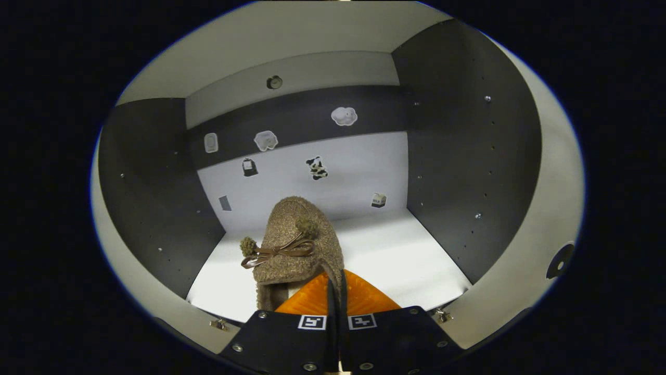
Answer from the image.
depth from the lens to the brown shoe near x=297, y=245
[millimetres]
around 140mm
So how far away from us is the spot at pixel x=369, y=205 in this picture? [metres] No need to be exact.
around 0.41m
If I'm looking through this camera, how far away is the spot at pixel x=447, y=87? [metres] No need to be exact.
around 0.14m
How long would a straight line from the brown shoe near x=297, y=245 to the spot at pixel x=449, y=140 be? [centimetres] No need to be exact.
around 25cm
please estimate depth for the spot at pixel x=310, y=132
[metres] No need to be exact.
around 0.32m
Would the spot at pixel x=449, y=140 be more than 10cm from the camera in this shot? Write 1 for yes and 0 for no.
1
